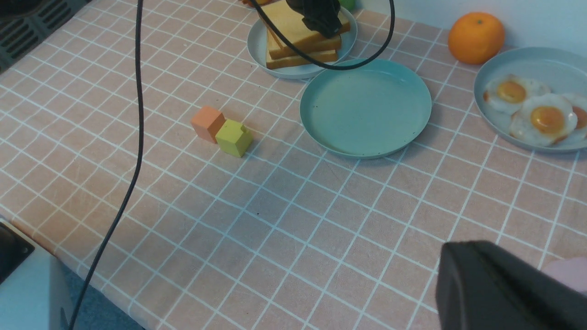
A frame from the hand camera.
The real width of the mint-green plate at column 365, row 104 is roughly 189 millimetres.
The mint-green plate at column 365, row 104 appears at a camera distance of 633 millimetres.
